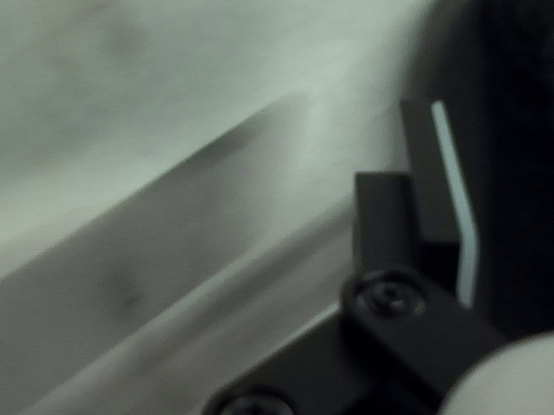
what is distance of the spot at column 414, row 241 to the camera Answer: approx. 0.114m
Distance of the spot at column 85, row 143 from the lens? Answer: approx. 0.145m
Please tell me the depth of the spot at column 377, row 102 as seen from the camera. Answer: approx. 0.185m
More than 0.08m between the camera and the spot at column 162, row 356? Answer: yep
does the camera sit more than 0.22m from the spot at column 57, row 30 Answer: nope
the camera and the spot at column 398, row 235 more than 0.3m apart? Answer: nope
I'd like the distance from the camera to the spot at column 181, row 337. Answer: approx. 0.196m
